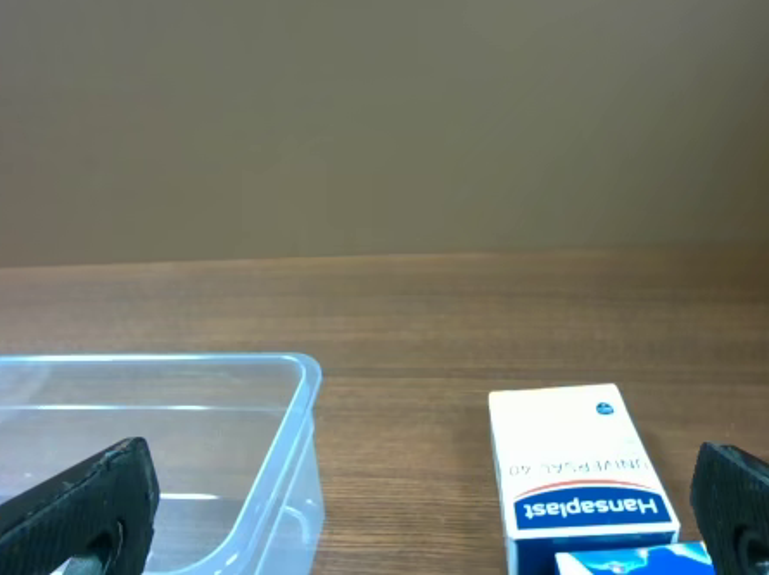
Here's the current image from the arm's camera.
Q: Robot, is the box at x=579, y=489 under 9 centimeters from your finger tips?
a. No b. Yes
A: a
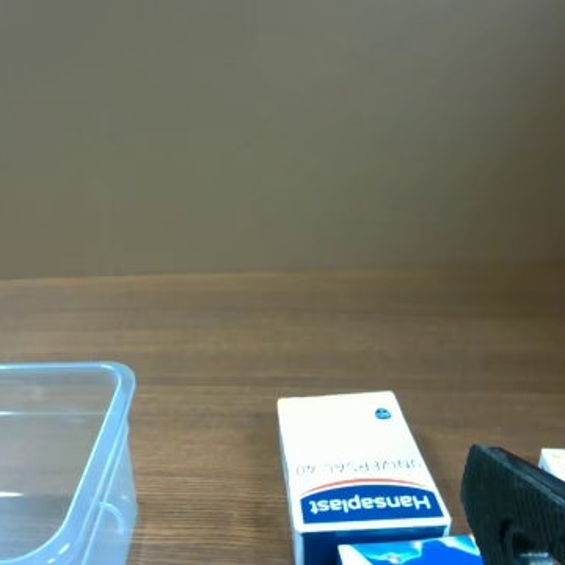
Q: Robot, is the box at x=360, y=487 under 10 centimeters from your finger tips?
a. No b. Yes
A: a
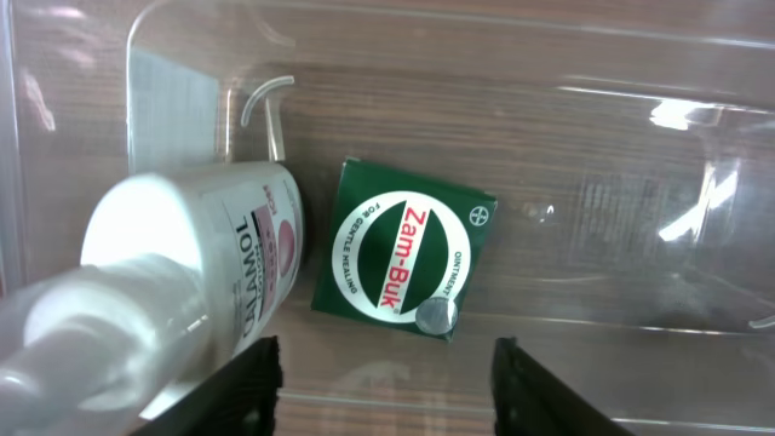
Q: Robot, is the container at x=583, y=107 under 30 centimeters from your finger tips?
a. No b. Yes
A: b
